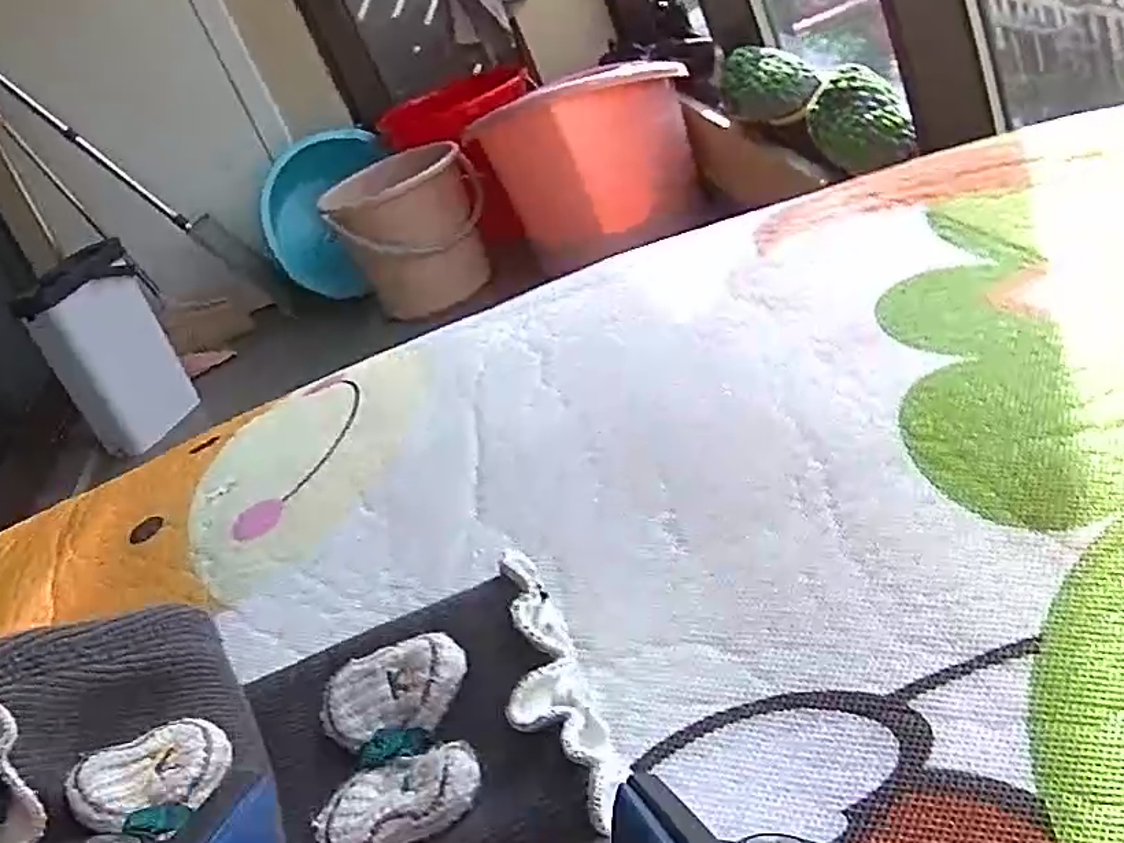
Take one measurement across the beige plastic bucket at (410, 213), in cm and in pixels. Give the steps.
True size ≈ 25.1 cm
Edge pixels: (357, 263), (481, 199)
Size in the image = sqrt((481 - 357)^2 + (263 - 199)^2) = 140 px
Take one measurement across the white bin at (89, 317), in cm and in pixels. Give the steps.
True size ≈ 21.6 cm
Edge pixels: (63, 383), (158, 320)
Size in the image = sqrt((158 - 63)^2 + (383 - 320)^2) = 114 px
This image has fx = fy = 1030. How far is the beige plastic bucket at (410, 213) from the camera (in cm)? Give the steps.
Distance = focal length * true size / size in the image = 1030 * 25.1 / 140 = 184.7 cm
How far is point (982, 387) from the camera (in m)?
0.218
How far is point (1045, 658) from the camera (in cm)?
16.3
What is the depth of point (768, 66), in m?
1.258
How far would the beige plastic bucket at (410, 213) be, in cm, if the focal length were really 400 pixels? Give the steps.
Distance = focal length * true size / size in the image = 400 * 25.1 / 140 = 71.7 cm
